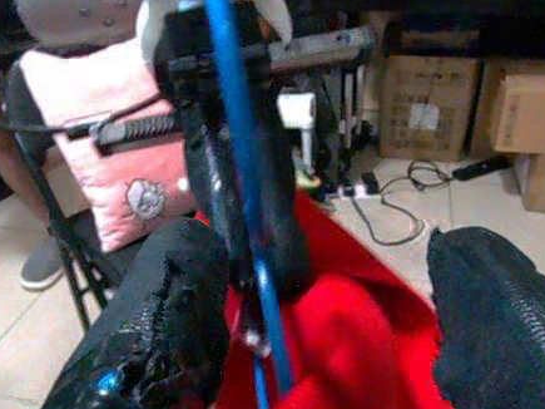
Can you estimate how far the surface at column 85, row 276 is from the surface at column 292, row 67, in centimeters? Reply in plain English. I'd say 88.3 cm.
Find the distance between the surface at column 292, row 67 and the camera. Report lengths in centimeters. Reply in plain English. Approximately 19.1 cm.
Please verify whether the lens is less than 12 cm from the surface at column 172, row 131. nope
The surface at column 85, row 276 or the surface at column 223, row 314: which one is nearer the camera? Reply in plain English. Pretty sure it's the surface at column 223, row 314.
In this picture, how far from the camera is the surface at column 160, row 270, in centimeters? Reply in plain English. It's about 7.7 cm away.
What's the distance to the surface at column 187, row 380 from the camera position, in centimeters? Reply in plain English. The camera is 6.7 cm from the surface at column 187, row 380.
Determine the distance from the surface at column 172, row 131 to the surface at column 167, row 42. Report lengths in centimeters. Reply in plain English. They're about 3.3 cm apart.
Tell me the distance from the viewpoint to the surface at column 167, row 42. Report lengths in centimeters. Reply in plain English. Depth: 18.9 cm.
